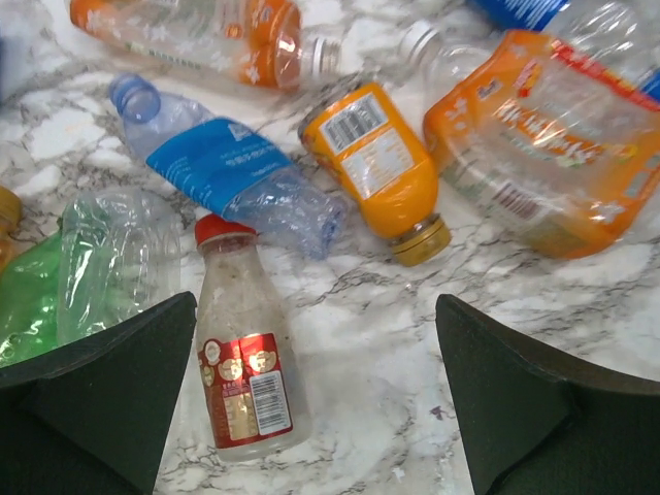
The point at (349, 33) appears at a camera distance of 13.1 inches.
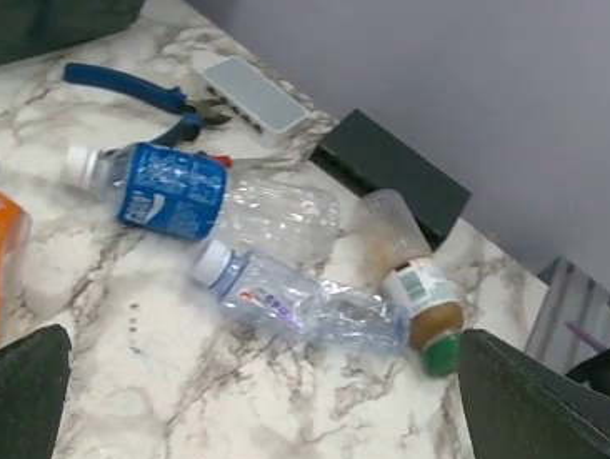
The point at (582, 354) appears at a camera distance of 25.7 inches.
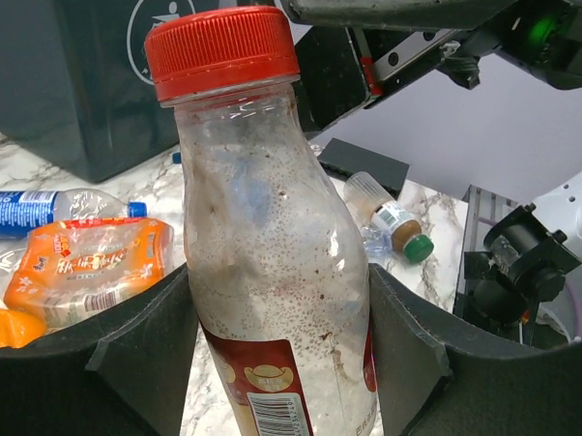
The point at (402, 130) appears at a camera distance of 28.3 inches.
